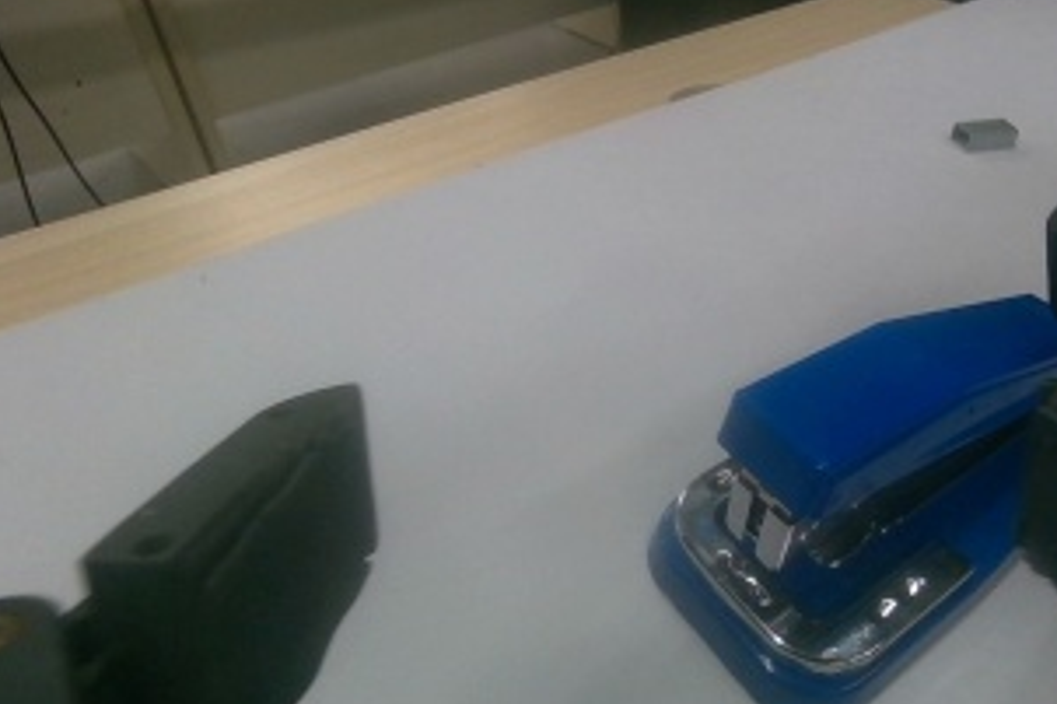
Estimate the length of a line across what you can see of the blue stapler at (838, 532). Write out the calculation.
Real span ≈ 9.5 cm
Endpoints: (746, 687), (975, 306)
Apparent span = √((975 - 746)² + (687 - 306)²) = 445 px
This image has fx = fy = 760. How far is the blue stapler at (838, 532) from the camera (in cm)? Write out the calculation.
Depth = focal length · real span / apparent span = 760 · 9.5 / 445 = 16.2 cm
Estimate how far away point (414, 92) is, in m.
1.378
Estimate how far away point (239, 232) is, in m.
0.305
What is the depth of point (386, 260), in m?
0.259
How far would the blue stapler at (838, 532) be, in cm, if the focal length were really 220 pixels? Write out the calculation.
Depth = focal length · real span / apparent span = 220 · 9.5 / 445 = 4.7 cm
